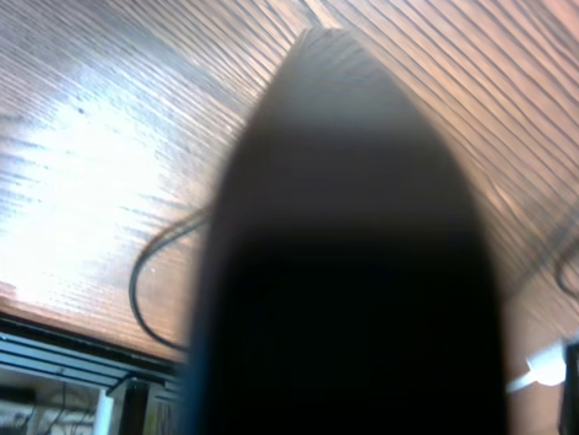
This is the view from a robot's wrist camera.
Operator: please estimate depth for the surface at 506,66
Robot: 25.8 centimeters.
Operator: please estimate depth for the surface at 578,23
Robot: 24.4 centimeters.
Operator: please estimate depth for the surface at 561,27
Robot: 24.5 centimeters.
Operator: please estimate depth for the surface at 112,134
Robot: 25.6 centimeters.
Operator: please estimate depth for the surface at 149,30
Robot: 21.7 centimeters.
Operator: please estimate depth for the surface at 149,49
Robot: 22.4 centimeters.
